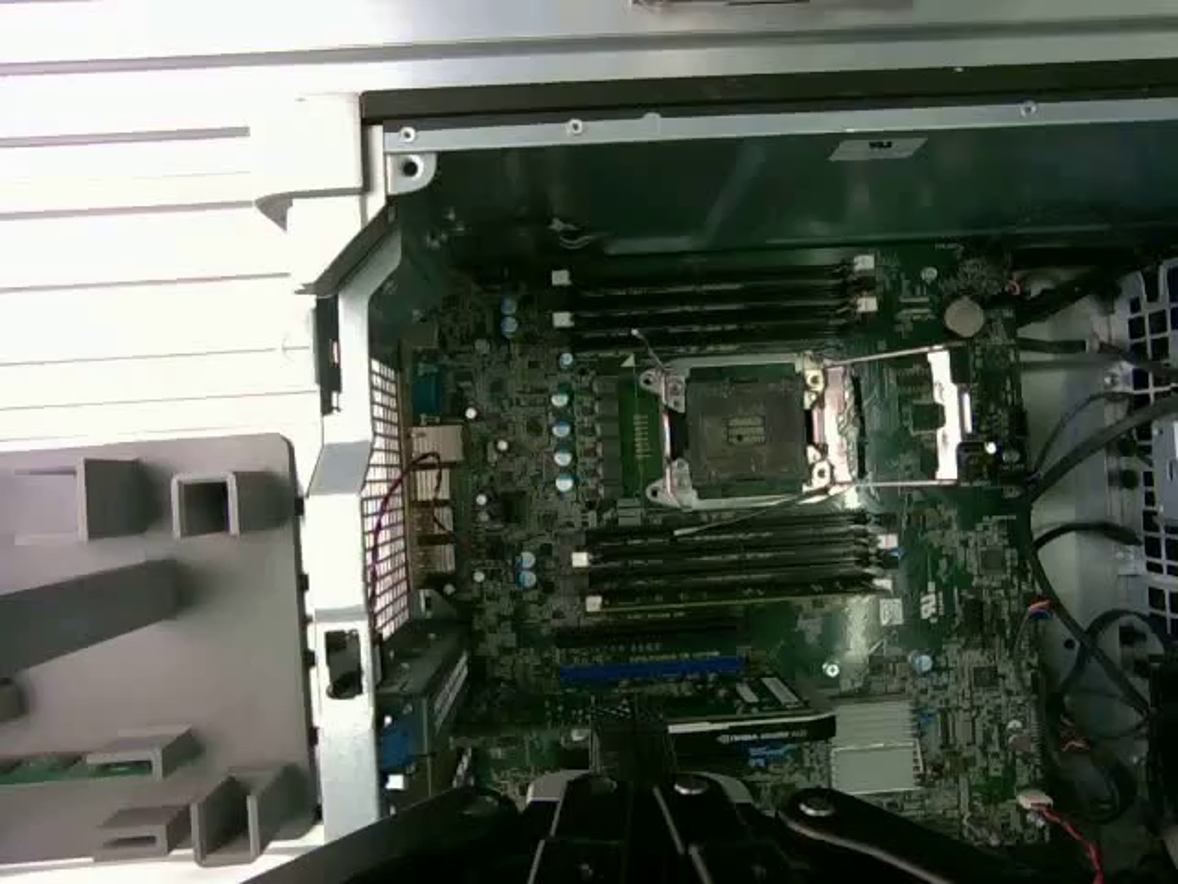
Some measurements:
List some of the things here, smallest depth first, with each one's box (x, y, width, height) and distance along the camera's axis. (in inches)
1. black cable: [1025, 396, 153, 109]; 11.7 in
2. black cable: [1016, 506, 134, 209]; 13.6 in
3. gray plastic tray: [0, 435, 315, 431]; 13.9 in
4. black cable: [1034, 674, 104, 151]; 14.0 in
5. black cable: [1053, 608, 118, 88]; 14.2 in
6. green motherboard: [398, 243, 644, 602]; 14.2 in
7. black cable: [1034, 521, 107, 30]; 14.8 in
8. black cable: [1018, 337, 160, 46]; 14.9 in

